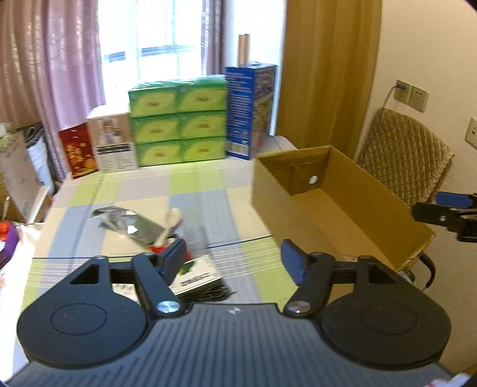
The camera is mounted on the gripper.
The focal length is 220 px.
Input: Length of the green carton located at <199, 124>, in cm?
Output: 13.1 cm
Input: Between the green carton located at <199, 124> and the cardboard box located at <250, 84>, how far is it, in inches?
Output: 7.1 in
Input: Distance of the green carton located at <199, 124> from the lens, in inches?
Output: 23.5 in
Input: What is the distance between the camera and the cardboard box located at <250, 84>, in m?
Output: 0.549 m
